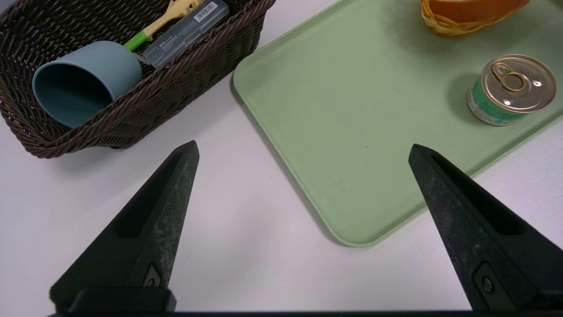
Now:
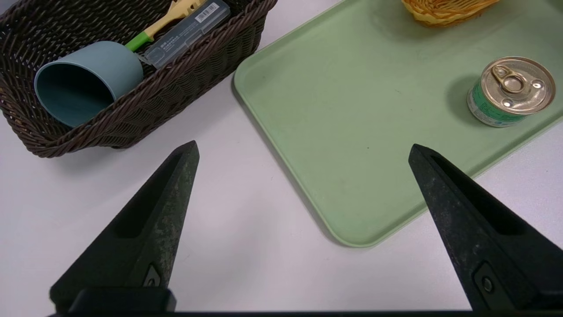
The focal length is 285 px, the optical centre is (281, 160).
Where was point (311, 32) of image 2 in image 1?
[310, 31]
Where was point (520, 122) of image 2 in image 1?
[521, 120]
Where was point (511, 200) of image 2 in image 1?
[512, 198]
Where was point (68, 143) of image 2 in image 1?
[67, 143]
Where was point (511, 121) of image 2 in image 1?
[512, 119]
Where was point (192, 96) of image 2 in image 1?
[191, 96]
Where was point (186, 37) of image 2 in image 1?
[185, 37]
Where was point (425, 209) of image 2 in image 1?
[425, 209]
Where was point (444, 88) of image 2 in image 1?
[444, 87]
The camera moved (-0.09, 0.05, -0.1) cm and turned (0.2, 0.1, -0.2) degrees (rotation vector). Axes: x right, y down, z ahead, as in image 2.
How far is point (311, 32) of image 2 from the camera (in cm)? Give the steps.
Match in image 1: (310, 31)
Lens distortion: small
Corrected for the turn = (310, 31) rotated by (-0.2, -0.1, 0.2) degrees = (310, 32)
Disparity in x = 310 - 311 = -1 px, too small to triangulate
Depth ≈ 37.7 cm
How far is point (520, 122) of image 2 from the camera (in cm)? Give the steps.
Match in image 1: (521, 120)
Lens distortion: small
Corrected for the turn = (521, 120) rotated by (-0.2, -0.1, 0.2) degrees = (520, 122)
Disparity in x = 520 - 520 = 0 px, too small to triangulate
Depth ≈ 30.2 cm
